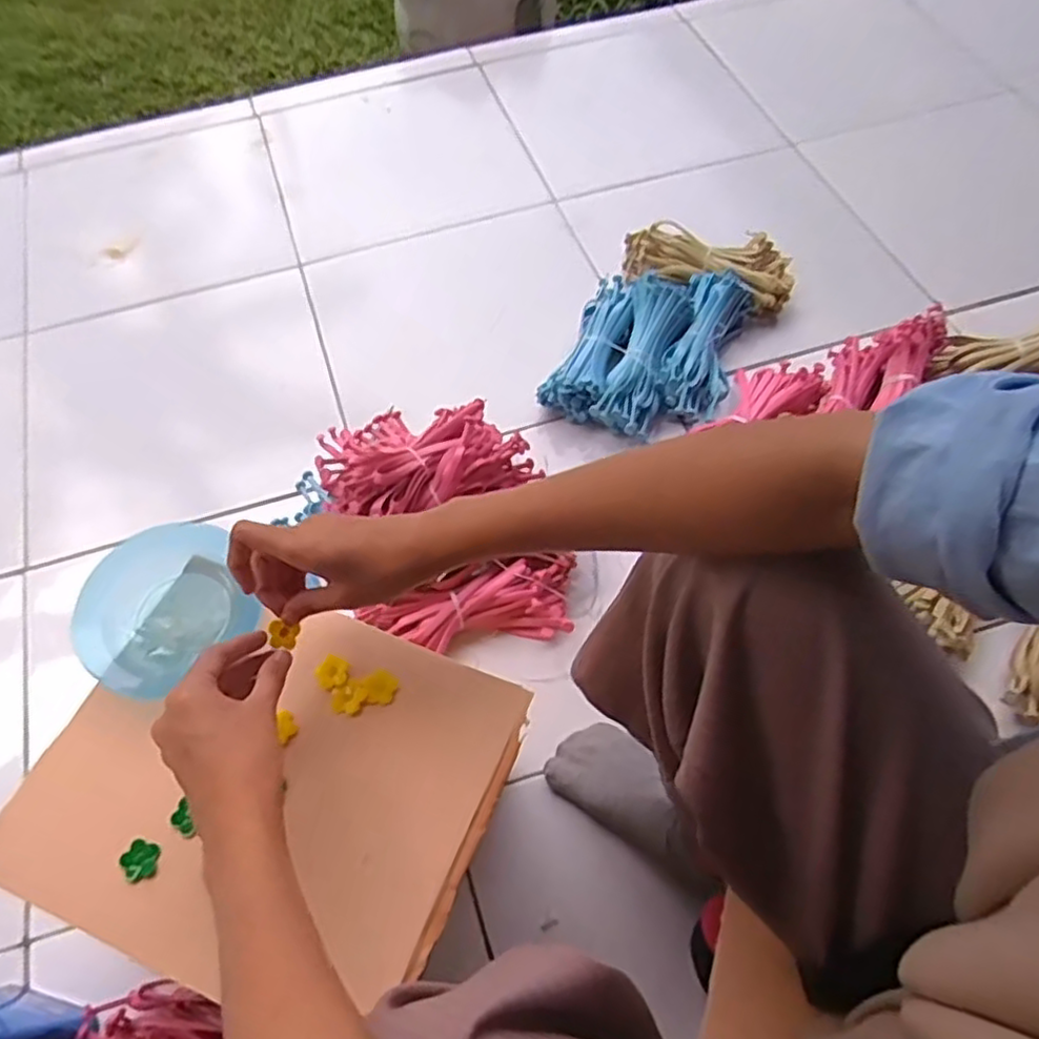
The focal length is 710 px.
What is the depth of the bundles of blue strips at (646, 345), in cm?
88.0
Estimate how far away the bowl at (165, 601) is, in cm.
50.6
